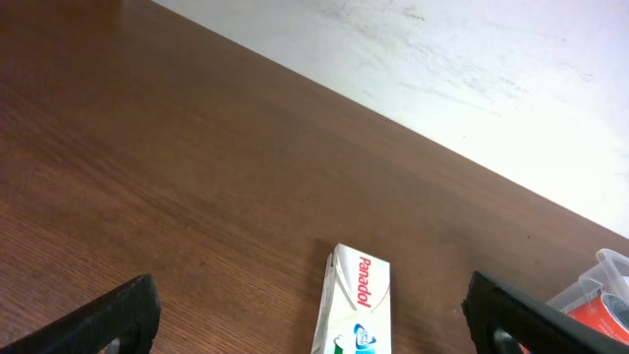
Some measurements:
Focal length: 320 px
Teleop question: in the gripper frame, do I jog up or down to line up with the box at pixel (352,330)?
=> down
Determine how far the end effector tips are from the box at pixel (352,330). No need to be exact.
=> ~0.15 m
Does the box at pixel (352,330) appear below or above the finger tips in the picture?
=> below
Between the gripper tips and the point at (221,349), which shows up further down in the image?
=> the point at (221,349)
